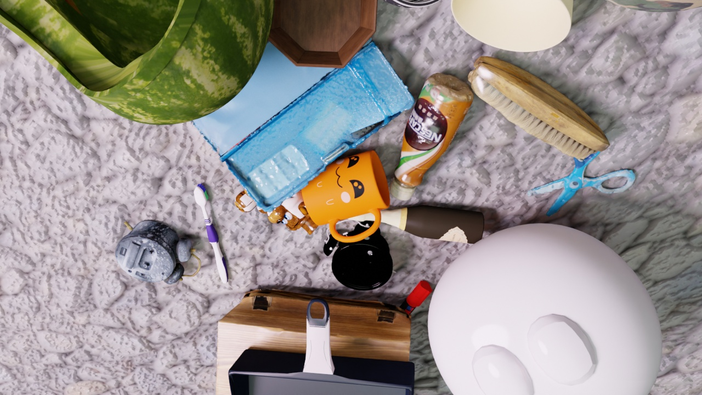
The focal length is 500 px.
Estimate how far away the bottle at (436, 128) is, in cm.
62.2
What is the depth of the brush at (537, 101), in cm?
58.7
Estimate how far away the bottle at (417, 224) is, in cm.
69.5
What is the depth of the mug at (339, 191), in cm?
65.0
